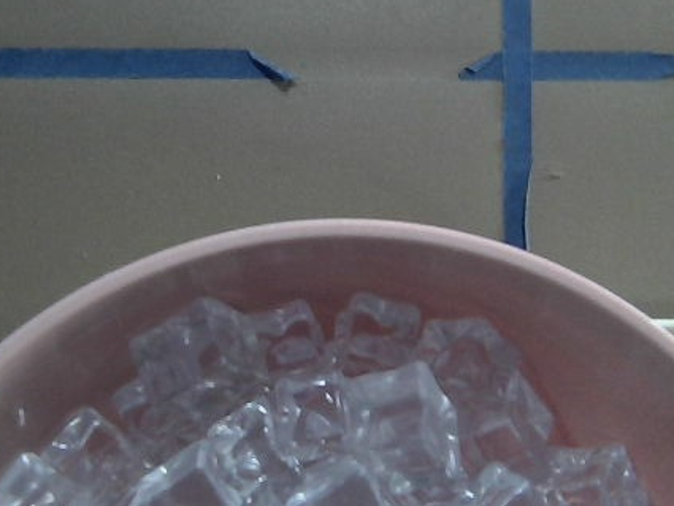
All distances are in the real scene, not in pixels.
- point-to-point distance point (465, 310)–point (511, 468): 4.2 cm.
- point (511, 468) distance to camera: 18.5 cm.
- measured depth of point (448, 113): 25.2 cm.
